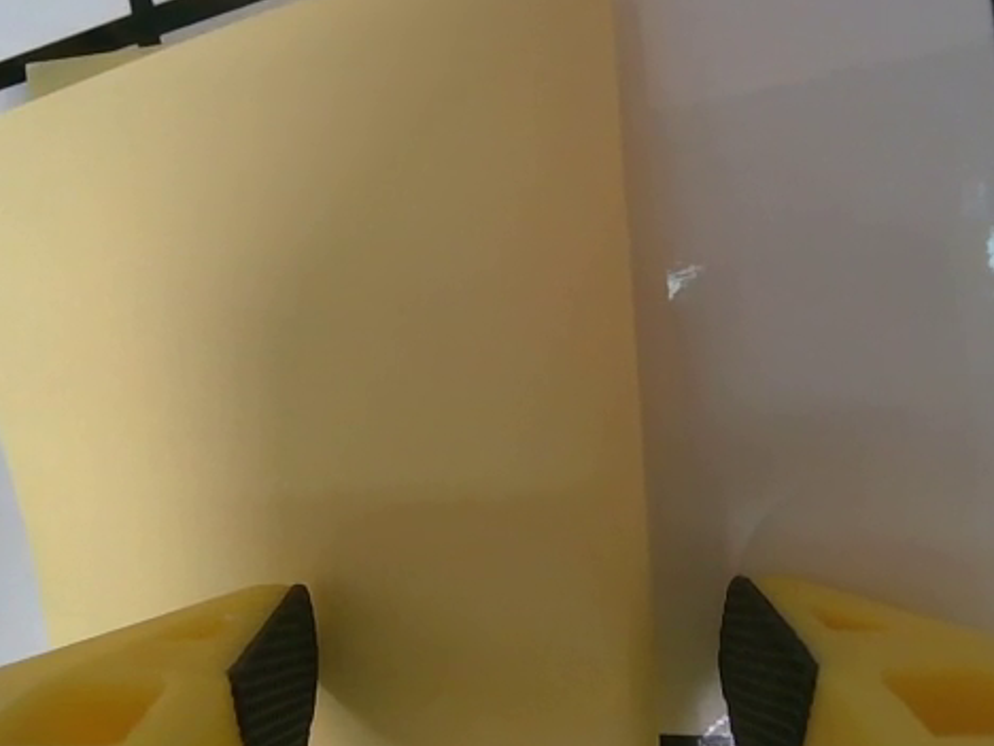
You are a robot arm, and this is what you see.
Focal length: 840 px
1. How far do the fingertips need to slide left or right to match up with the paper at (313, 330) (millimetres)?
left: 25 millimeters
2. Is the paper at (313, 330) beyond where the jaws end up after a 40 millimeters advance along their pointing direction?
no
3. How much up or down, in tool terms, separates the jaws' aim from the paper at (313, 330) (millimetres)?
up: 25 millimeters
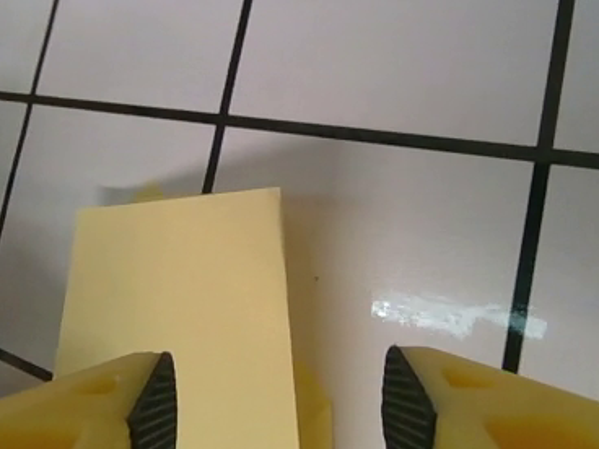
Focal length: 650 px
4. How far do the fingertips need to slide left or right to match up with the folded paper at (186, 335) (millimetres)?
left: 25 millimeters
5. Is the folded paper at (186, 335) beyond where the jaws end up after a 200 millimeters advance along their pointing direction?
no
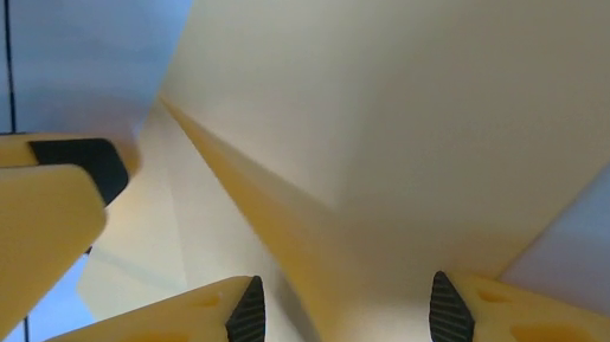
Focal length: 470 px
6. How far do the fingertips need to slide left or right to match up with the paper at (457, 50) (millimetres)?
right: 20 millimeters
